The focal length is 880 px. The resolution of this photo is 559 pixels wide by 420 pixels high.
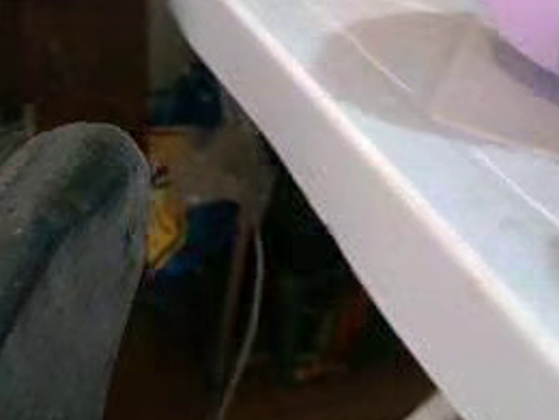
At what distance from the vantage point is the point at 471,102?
30.0 cm

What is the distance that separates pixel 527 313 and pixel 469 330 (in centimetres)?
2.4

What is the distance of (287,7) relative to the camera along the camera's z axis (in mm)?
374

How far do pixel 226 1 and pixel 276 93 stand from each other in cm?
7.1

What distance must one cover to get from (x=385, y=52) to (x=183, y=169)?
0.56 m

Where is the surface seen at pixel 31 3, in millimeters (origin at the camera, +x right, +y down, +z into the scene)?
(-123, -103, 439)

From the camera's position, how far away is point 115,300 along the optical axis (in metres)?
0.09

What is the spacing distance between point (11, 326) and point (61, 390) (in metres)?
0.01

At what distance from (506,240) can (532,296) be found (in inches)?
0.93

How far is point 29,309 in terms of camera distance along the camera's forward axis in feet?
0.23

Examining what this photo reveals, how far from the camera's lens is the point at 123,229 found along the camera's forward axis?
3.67 inches

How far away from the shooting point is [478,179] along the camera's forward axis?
0.26m

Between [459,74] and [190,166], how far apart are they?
1.907ft

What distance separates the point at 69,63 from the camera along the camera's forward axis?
1.537 feet

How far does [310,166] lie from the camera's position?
1.029ft

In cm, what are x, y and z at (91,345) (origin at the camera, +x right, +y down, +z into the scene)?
(-1.7, 1.3, 8.5)

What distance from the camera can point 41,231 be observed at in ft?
0.25

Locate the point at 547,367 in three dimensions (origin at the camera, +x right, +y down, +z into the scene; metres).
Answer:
(0.062, 0.036, 0.200)
